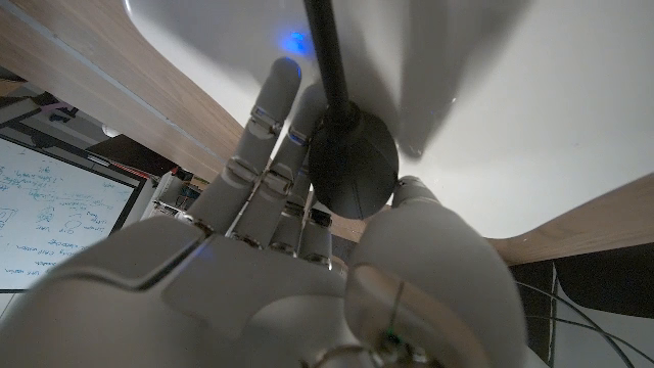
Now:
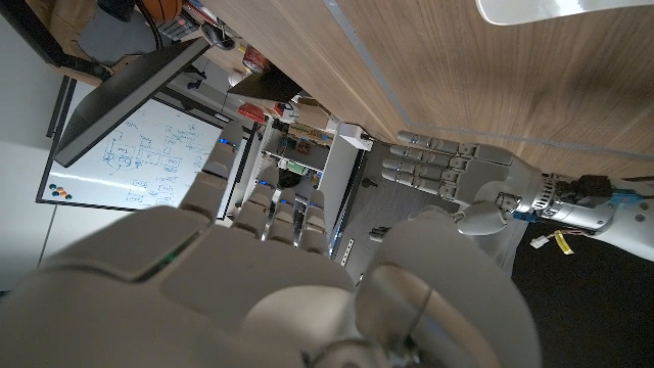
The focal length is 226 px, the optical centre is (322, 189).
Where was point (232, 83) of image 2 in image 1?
[107, 132]
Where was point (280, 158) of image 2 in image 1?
[178, 211]
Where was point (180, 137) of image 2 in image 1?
[20, 181]
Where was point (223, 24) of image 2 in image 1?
hidden
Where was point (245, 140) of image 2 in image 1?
[132, 188]
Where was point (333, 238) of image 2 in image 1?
hidden
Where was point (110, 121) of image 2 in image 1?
out of view
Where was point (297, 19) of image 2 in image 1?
[144, 123]
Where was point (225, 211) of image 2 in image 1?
hidden
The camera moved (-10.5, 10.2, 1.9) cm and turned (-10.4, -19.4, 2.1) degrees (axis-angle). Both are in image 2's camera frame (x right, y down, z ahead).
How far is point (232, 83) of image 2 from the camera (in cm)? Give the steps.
Match in image 1: (107, 132)
Lens distortion: small, but non-square pixels can throw off triangulation
Depth by eye: about 110.6 cm
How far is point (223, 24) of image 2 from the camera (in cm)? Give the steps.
Match in image 1: hidden, so can't triangulate
Depth by eye: about 71.0 cm
